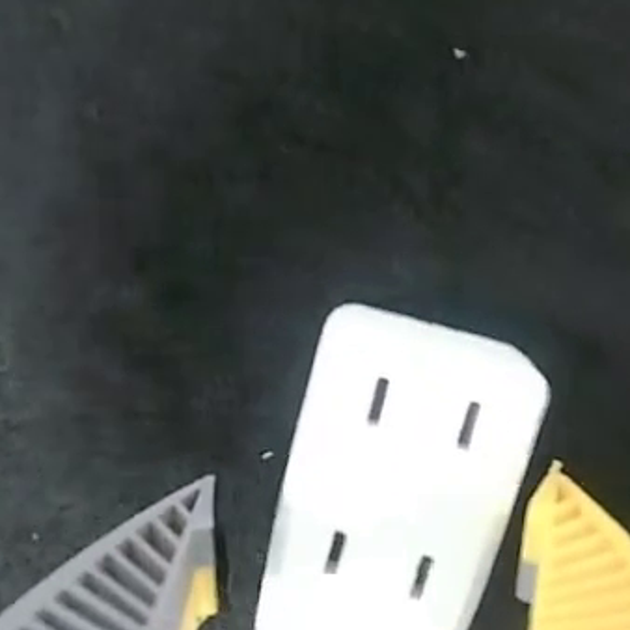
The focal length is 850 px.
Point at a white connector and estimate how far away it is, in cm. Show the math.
Pixel: (422, 412)
Edges: (284, 484), (500, 542)
Size in the image = sqrt((500 - 284)^2 + (542 - 484)^2) = 224 px
Physical size ≈ 3.0 cm
Depth = focal length * physical size / size in the image = 850 * 3.0 / 224 = 11.4 cm
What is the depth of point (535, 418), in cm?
11.0
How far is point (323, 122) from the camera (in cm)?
13.2
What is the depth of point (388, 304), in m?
0.136
